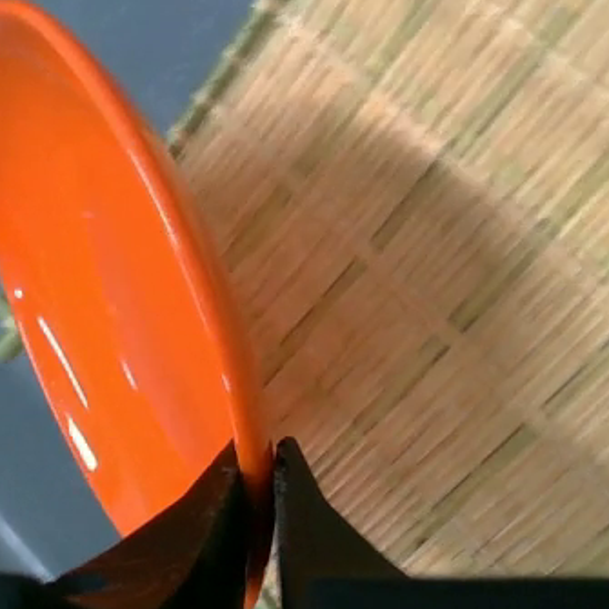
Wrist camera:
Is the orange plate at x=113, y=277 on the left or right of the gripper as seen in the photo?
left
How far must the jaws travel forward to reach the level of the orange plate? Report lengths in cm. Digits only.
5.9
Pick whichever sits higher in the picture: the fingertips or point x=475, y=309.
point x=475, y=309
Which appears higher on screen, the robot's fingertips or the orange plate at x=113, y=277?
the orange plate at x=113, y=277
